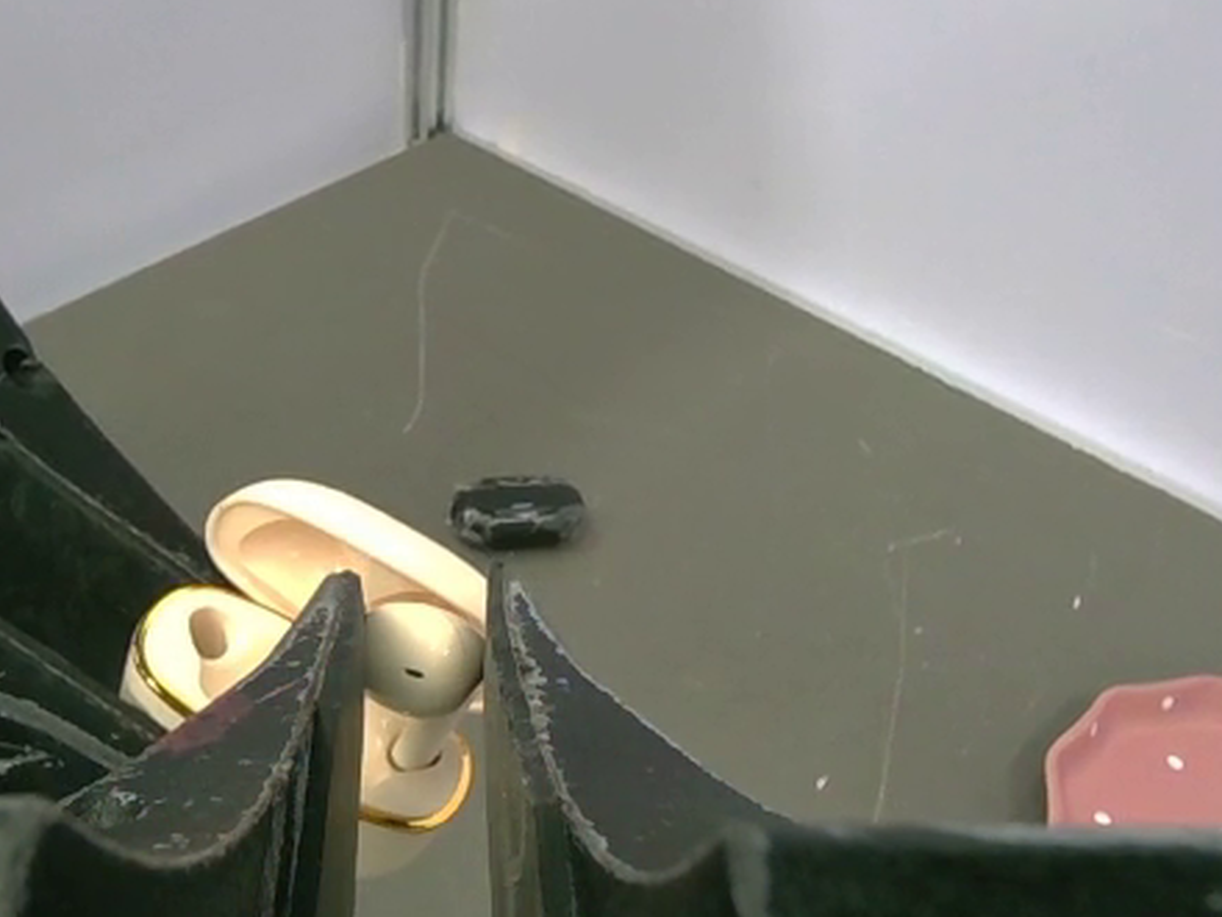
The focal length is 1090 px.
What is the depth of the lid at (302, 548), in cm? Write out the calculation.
Physical span ≈ 3.9 cm
Edges: (205, 541), (463, 560)
Span in pixels = √((463 − 205)² + (560 − 541)²) = 259 px
Distance = focal length × physical span / span in pixels = 1090 × 3.9 / 259 = 16.4 cm
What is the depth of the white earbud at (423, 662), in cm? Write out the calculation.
Physical span ≈ 2.4 cm
Edges: (423, 604), (423, 768)
Span in pixels = 768 − 604 = 164 px
Distance = focal length × physical span / span in pixels = 1090 × 2.4 / 164 = 16.0 cm
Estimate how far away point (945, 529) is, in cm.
57.7
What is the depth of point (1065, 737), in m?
0.455
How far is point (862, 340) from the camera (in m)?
0.698
